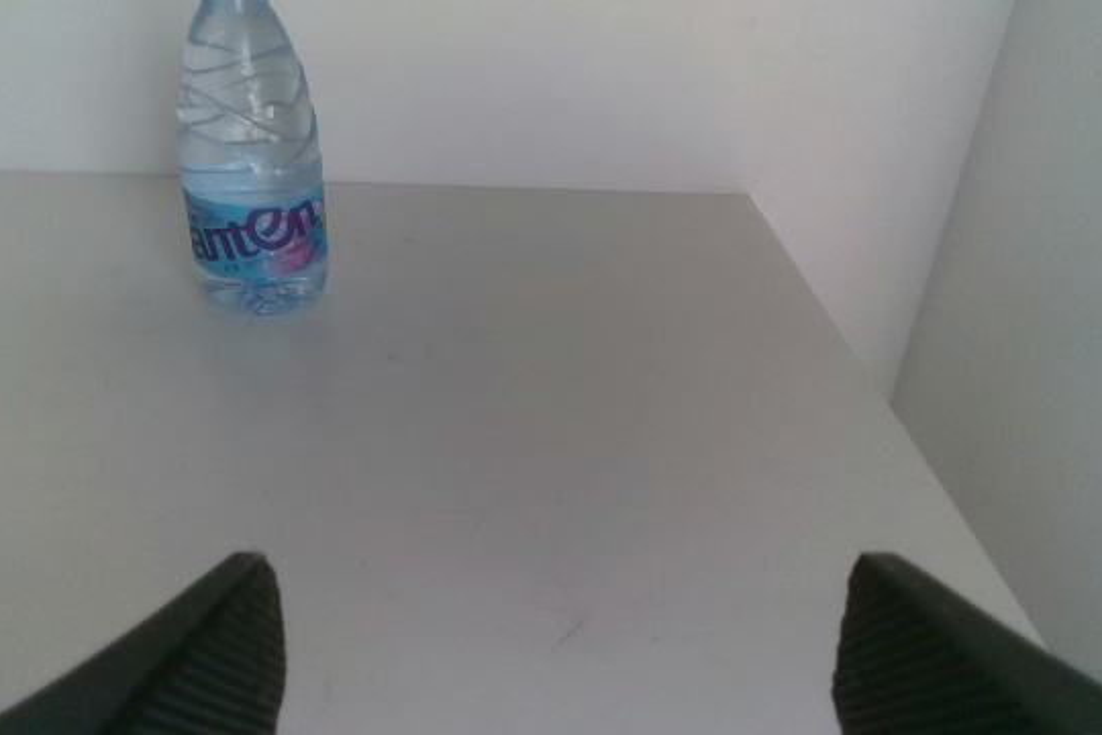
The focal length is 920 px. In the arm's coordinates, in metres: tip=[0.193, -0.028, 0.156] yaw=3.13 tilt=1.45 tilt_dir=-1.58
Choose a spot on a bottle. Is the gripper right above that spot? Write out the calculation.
Bottle: at (247, 125)
Going straight down, the gripper lands: below the image
Gap right in the image ≈ -0.133 m
Gap up in the image ≈ 0.336 m
Image right, in the arm's axes = (cos(yaw), sin(yaw)) = (cos(3.13), sin(3.13)) = (-1.000, 0.012)
Image up, in the arm's axes = (-sin(yaw), cos(yaw)) = (-0.012, -1.000)
Move = gap right × image right + gap up × image up = -0.133 × (-1.000, 0.012) + 0.336 × (-0.012, -1.000) = (0.129, -0.338) m
Goal = tip + move = (0.193, -0.028) + (0.129, -0.338) = (0.322, -0.366) m
Distance to move = √(0.129² + (-0.338)²) = 0.362 m
Lined up (within 0.02 m)? 0.362 ≥ 0.02, so no
